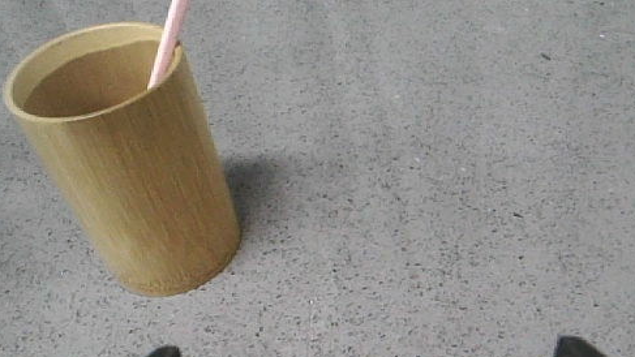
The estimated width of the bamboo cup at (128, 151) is 8 cm.
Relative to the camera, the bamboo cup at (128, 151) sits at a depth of 29 cm.
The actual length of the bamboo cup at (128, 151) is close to 14 cm.
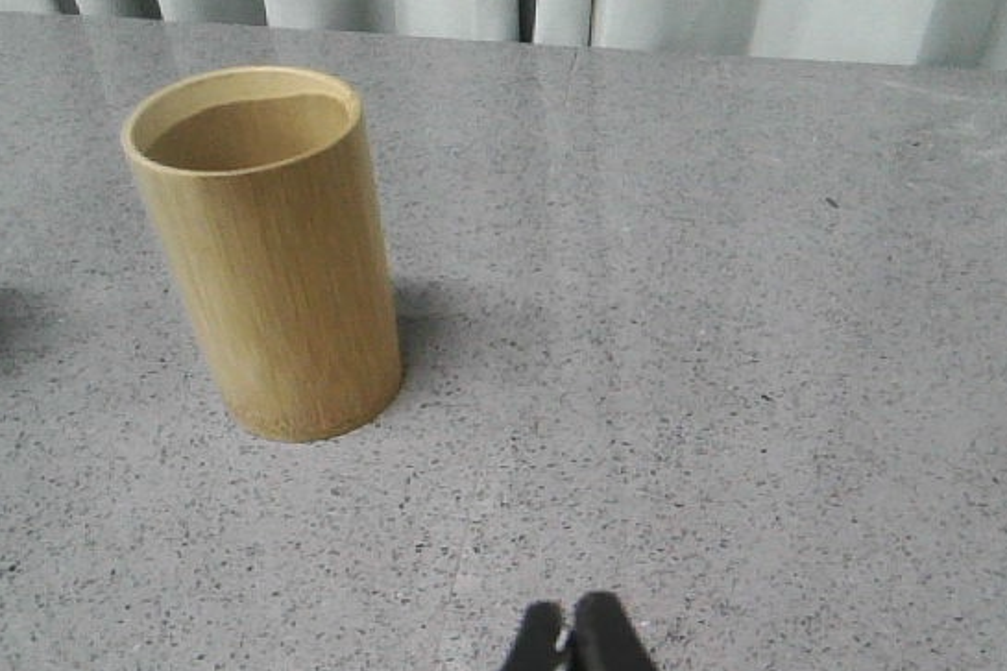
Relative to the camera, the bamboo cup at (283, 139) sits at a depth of 36 cm.
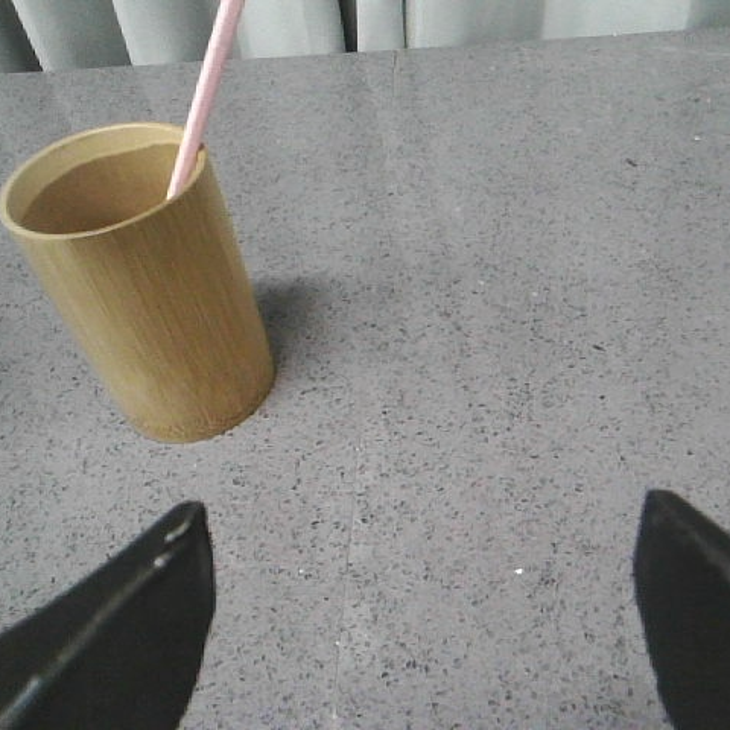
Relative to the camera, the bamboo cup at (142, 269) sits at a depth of 29 cm.
